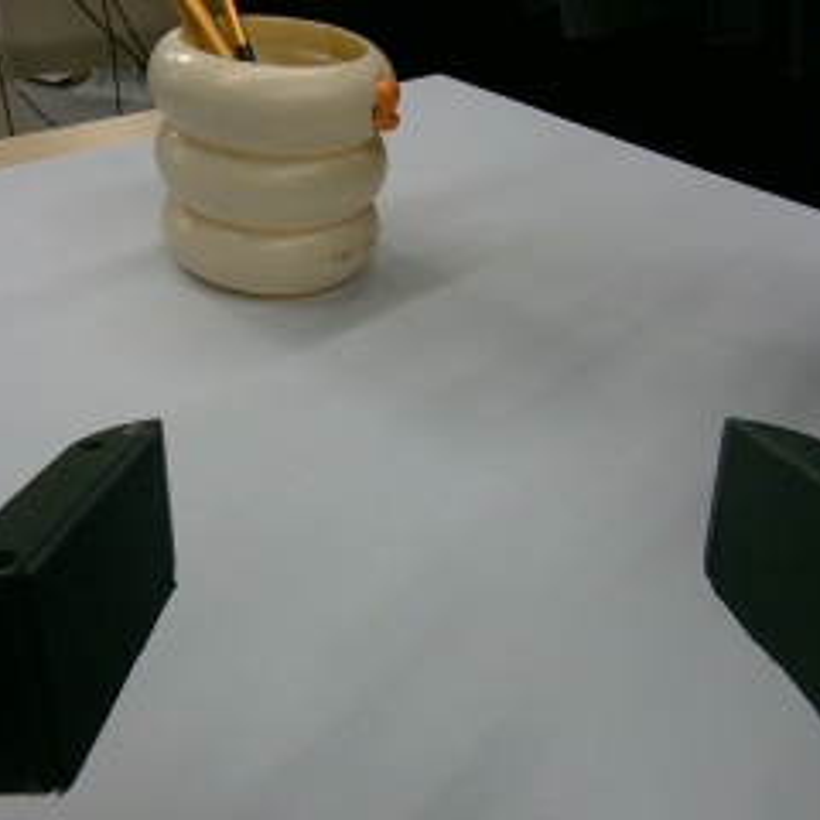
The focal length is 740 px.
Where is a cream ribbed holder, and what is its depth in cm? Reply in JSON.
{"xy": [268, 141], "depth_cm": 28.4}
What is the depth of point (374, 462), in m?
0.263
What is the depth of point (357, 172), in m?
0.313
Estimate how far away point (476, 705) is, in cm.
19.6
